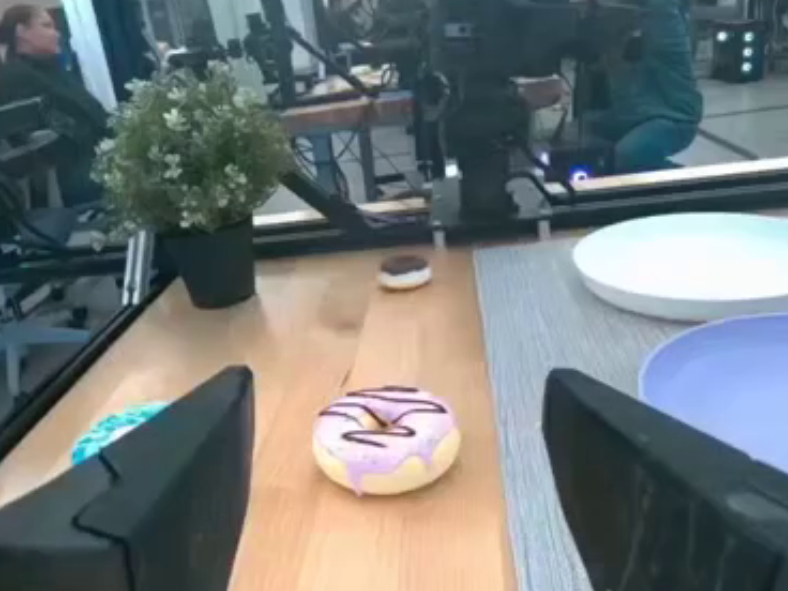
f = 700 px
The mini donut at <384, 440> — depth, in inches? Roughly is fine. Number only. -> 15
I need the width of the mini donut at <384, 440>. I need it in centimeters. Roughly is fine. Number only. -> 8
